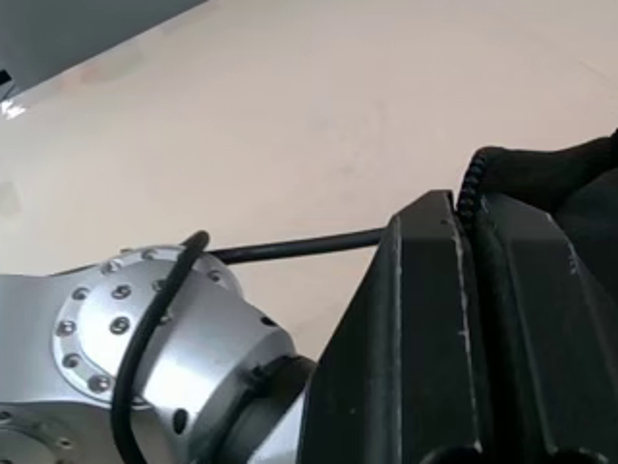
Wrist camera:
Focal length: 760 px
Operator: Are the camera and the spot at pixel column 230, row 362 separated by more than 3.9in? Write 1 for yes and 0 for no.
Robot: 1
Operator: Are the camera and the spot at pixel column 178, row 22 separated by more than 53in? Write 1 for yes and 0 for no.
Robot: 0
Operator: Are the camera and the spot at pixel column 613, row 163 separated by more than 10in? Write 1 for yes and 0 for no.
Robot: 0
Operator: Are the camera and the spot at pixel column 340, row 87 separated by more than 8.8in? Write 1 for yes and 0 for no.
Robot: 1
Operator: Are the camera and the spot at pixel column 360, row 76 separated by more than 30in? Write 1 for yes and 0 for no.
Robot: 0
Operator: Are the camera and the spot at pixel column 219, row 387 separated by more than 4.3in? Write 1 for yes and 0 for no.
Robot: 1
